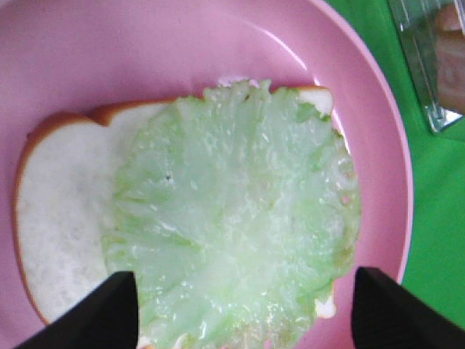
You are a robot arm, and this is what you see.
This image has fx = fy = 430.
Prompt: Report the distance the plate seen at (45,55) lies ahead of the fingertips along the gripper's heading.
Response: about 57 mm

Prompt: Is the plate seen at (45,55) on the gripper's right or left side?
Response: left

